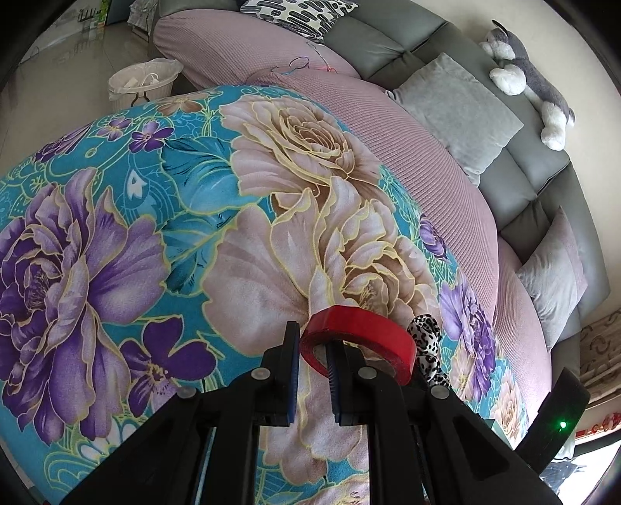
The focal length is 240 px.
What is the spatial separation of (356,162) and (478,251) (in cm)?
32.7

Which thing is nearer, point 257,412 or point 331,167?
point 257,412

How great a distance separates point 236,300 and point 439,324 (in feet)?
0.760

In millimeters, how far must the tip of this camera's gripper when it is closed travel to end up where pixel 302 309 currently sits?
49

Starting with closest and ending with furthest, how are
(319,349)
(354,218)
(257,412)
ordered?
1. (257,412)
2. (319,349)
3. (354,218)

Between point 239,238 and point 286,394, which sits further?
point 239,238

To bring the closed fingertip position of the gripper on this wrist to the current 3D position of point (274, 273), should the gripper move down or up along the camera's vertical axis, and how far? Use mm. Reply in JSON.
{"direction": "up", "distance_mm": 30}

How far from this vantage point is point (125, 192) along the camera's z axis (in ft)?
0.461

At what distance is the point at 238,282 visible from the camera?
0.163 meters

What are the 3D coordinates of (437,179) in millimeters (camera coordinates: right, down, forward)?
(264, -182, 418)

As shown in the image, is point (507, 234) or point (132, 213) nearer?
point (132, 213)

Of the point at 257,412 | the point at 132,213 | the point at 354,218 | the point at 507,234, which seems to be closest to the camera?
the point at 257,412

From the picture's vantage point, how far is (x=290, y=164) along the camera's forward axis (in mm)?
225

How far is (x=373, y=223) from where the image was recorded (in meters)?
0.252

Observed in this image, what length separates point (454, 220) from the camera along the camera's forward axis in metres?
0.389

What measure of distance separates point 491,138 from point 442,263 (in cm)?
59.7

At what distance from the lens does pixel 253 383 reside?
0.072 m

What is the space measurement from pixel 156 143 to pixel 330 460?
311mm

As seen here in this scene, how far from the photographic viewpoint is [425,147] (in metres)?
0.466

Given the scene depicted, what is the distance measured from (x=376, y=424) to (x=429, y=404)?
0.021m

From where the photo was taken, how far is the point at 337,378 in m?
0.079

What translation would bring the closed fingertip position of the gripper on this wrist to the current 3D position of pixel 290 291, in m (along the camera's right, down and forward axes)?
(-0.014, -0.017, 0.049)

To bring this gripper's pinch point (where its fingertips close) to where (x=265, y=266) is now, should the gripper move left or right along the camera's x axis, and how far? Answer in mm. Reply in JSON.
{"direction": "left", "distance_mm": 33}

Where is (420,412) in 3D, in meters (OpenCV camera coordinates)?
(0.037, 0.048, 0.062)

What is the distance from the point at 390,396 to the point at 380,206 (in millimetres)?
244

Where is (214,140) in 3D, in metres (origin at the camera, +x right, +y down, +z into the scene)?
(-0.091, -0.122, 0.193)

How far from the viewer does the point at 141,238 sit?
141mm
